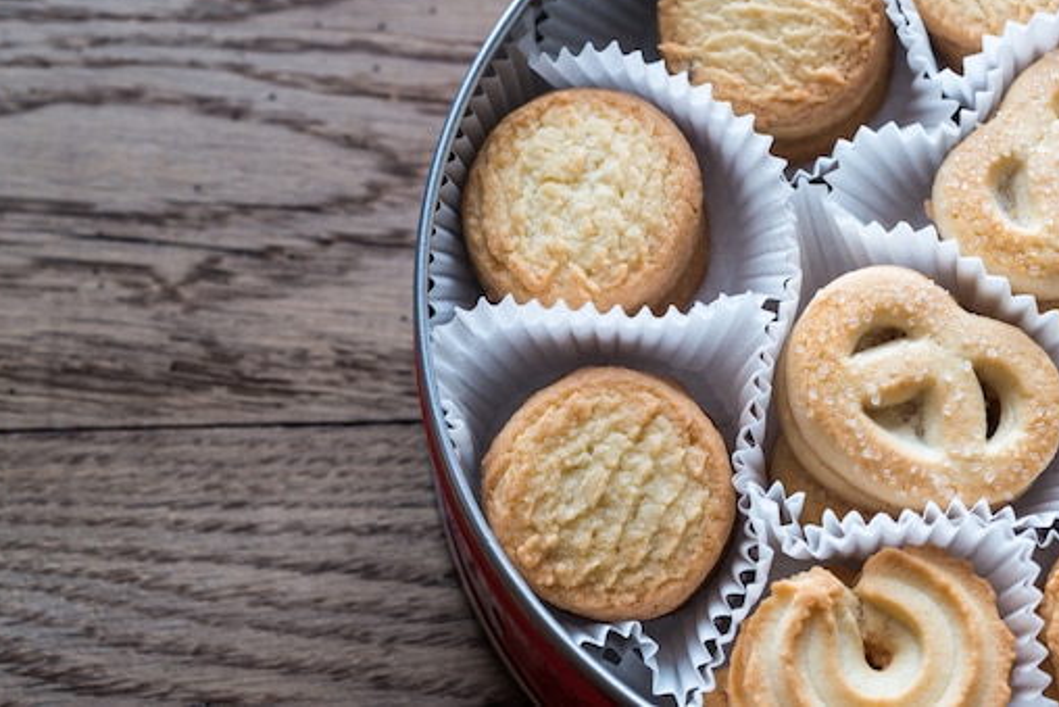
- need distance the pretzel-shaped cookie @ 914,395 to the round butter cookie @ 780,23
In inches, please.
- Approx. 3.2 inches.
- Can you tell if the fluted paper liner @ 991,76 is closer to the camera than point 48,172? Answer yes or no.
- Yes.
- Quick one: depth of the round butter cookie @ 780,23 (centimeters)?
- Approx. 48.4 centimeters.
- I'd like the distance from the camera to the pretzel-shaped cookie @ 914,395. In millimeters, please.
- Approx. 445 millimeters.
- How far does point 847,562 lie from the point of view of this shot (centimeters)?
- Approx. 44.5 centimeters.
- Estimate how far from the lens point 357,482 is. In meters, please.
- Approx. 0.519 meters.
